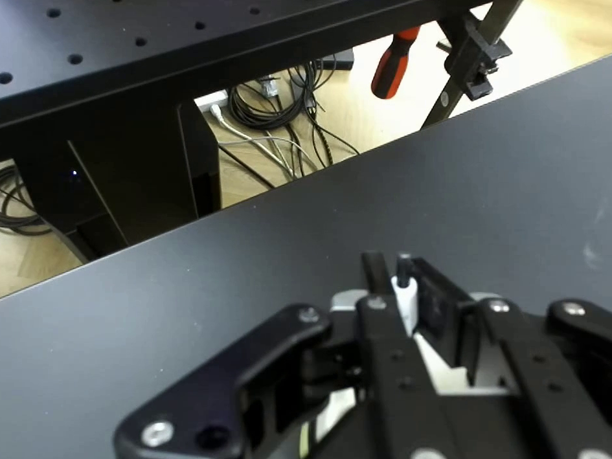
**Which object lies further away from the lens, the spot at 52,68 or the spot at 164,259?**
The spot at 164,259

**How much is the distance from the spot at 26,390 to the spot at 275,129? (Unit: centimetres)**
104.0 cm

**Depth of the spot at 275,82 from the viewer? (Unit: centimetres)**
125.0 cm

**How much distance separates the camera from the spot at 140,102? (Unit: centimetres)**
24.8 cm

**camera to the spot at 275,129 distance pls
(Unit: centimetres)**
120.9 cm

